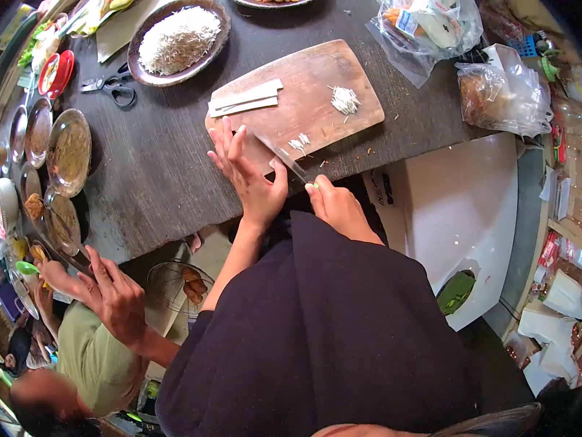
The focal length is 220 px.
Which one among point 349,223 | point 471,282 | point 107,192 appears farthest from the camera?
point 471,282

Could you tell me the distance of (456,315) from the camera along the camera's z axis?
69.7 cm

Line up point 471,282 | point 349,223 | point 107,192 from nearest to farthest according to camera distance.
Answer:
point 349,223
point 107,192
point 471,282

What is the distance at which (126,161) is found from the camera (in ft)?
1.05

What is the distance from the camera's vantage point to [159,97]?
29.2cm

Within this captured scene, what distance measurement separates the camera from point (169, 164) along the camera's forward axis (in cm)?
33.4

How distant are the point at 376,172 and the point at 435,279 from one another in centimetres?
37.8

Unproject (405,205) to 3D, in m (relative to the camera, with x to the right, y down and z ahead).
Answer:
(0.301, -0.035, 0.530)

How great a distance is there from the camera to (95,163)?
313mm

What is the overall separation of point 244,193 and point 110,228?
1.077ft

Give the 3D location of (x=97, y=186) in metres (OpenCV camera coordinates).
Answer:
(-0.400, -0.072, 0.331)

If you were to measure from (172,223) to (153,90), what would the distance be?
0.823 ft

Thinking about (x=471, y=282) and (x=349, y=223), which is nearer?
(x=349, y=223)

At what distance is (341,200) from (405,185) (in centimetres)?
29.1

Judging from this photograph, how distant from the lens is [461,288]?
0.57 metres

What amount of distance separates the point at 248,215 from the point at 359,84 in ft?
0.90

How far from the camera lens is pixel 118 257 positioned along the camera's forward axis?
0.38 metres

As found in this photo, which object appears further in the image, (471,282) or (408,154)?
(471,282)

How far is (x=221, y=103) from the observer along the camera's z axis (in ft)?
0.97

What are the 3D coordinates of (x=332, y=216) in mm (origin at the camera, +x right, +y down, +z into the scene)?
(58, -3, 309)

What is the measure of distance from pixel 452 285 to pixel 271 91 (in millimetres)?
729

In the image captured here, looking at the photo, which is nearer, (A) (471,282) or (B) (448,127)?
(B) (448,127)

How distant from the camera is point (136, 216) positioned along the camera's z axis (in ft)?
1.18
